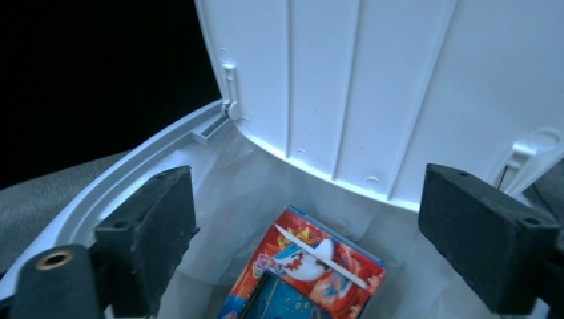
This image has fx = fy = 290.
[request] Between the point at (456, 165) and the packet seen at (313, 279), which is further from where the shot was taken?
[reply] The packet seen at (313, 279)
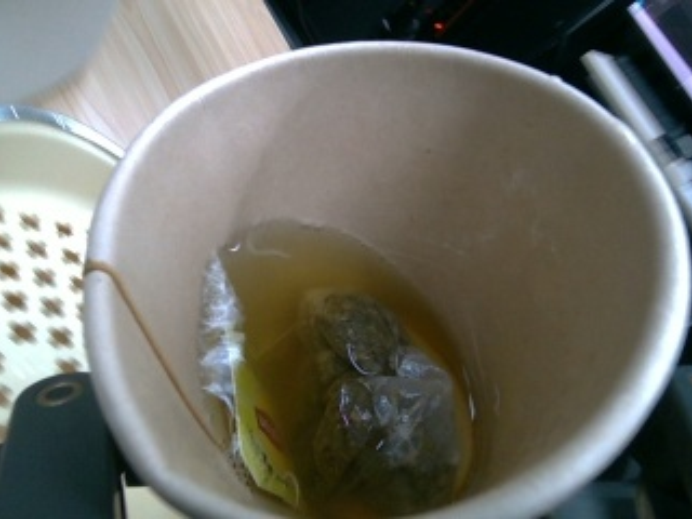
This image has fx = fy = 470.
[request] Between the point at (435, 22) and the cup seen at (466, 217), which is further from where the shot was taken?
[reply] The point at (435, 22)
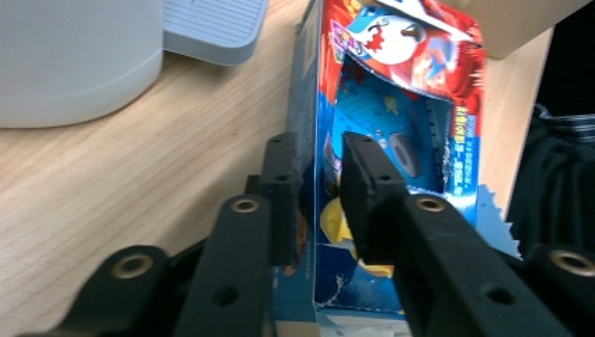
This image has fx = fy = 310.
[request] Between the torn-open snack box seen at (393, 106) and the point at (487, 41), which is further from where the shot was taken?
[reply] The point at (487, 41)
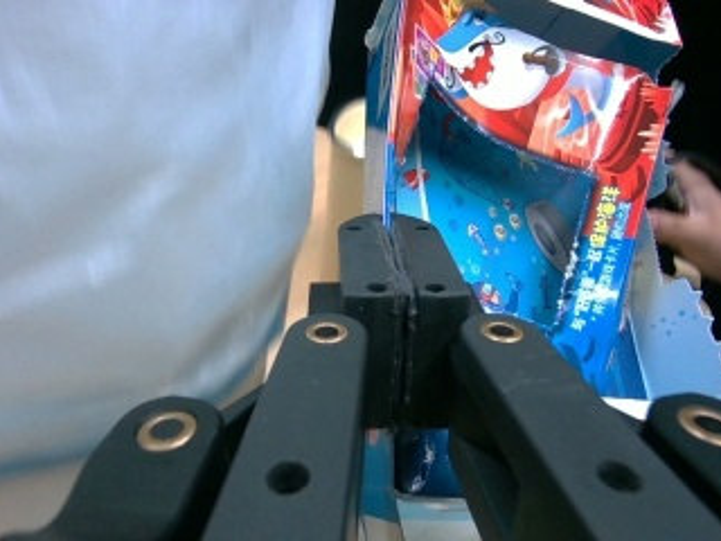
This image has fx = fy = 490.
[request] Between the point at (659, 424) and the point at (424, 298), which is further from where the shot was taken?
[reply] The point at (424, 298)
